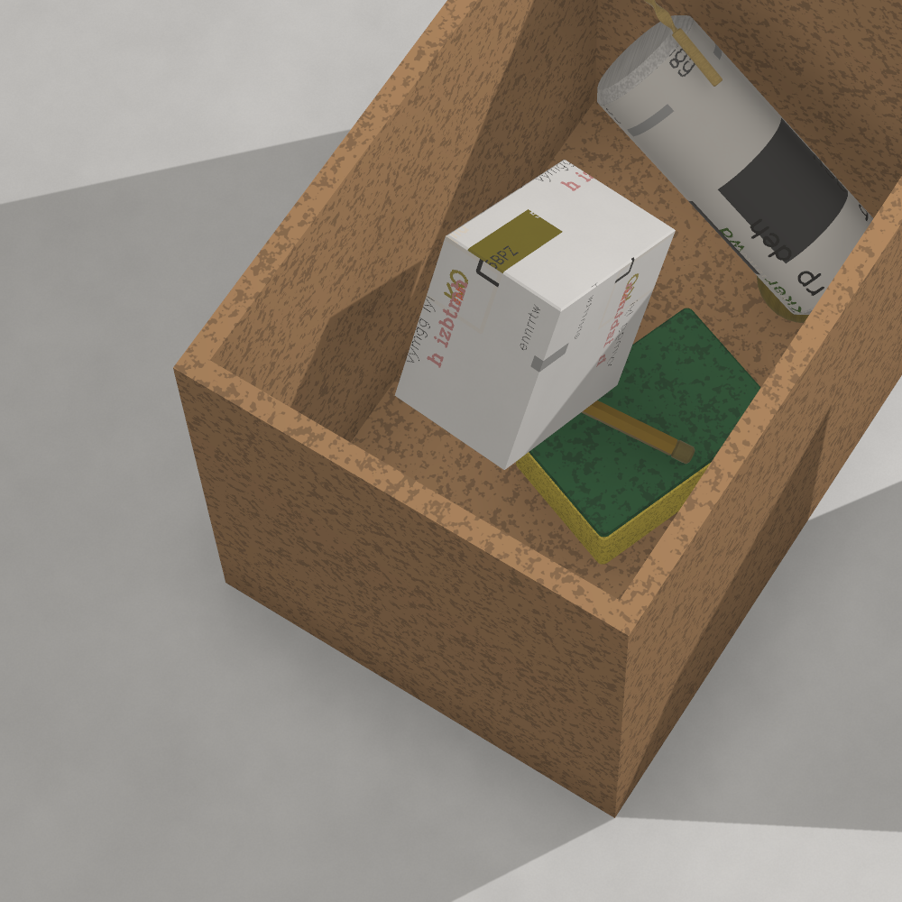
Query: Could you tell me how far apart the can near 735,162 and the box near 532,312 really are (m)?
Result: 0.13
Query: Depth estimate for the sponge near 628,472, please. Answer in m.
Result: 1.36
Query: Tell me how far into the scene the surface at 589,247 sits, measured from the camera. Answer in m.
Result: 1.28
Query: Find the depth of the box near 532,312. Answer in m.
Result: 1.25
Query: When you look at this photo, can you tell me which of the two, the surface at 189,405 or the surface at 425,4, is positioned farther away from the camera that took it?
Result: surface at 425,4
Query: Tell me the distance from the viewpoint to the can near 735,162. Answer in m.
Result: 1.33
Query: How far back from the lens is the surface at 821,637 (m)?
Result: 1.37
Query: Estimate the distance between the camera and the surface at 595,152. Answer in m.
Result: 1.47
